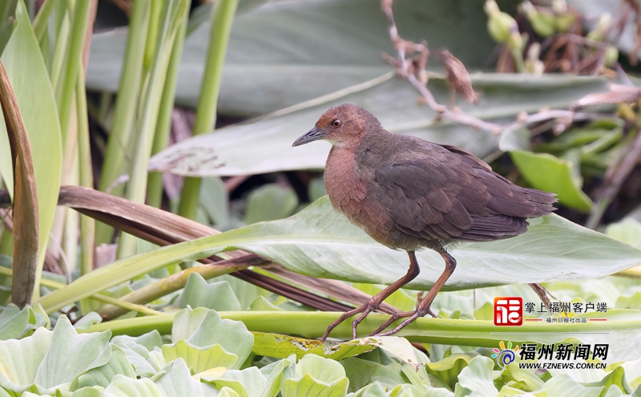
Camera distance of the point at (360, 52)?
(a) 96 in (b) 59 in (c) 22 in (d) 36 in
(d)
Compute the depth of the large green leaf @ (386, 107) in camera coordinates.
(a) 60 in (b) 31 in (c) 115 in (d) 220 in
(b)
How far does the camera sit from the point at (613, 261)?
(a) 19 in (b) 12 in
(a)
